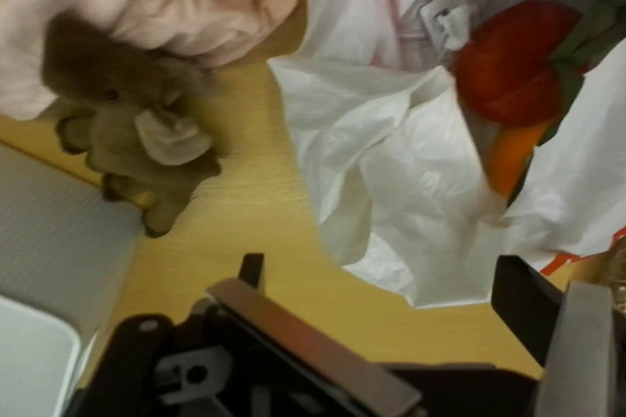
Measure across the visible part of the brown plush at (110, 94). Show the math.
Real size ≈ 16.3 cm
Endpoints: (46, 36), (204, 179)
Size in pixels = √((204 − 46)² + (179 − 36)²) = 213 px
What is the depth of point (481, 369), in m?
0.10
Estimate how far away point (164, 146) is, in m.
0.32
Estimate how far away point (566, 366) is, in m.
0.09
